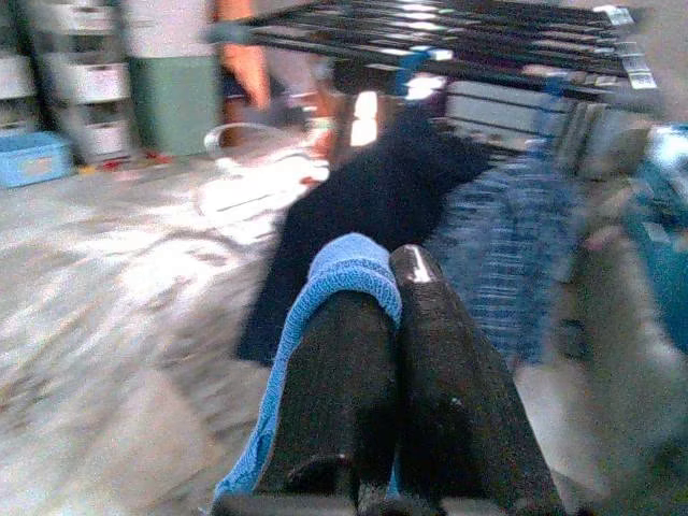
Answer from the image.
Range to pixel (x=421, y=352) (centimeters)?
6.2 centimeters.

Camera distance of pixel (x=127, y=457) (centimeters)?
90.4 centimeters.

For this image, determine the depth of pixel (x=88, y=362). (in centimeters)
110.2 centimeters.

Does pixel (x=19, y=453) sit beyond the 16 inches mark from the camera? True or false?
True.

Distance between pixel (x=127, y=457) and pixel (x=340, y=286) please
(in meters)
1.037 meters.

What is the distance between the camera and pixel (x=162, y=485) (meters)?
0.868 meters.

